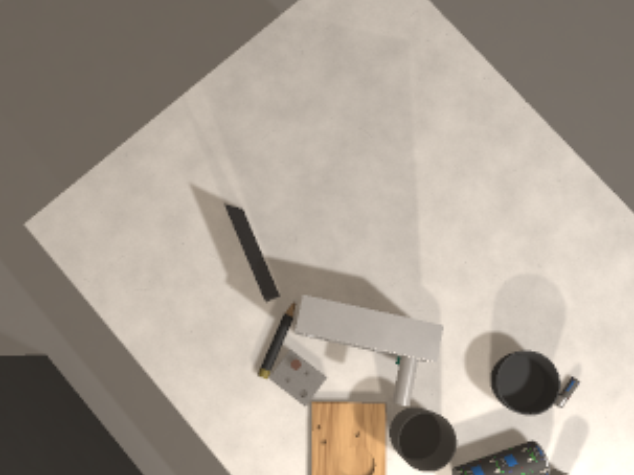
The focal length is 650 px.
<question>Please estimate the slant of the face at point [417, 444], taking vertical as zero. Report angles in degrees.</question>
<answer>about 89°</answer>
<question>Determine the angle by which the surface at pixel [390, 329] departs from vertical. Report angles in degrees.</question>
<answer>about 90°</answer>
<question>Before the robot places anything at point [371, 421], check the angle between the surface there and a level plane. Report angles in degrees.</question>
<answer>about 0°</answer>
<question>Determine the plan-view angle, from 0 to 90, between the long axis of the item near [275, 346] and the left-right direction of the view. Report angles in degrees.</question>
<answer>about 67°</answer>
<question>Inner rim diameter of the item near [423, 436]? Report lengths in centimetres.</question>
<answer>about 7.8 centimetres</answer>
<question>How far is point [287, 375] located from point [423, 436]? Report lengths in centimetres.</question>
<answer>about 22.9 centimetres</answer>
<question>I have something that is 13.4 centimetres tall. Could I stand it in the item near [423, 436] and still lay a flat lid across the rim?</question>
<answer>no</answer>
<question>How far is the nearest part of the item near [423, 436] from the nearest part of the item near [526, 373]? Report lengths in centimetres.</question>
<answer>about 8.9 centimetres</answer>
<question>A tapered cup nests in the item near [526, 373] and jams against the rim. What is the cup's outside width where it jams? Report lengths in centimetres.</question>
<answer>about 8.9 centimetres</answer>
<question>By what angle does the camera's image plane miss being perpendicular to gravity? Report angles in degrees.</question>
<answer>about 10°</answer>
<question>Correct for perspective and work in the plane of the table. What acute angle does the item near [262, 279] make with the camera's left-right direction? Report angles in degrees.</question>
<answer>about 67°</answer>
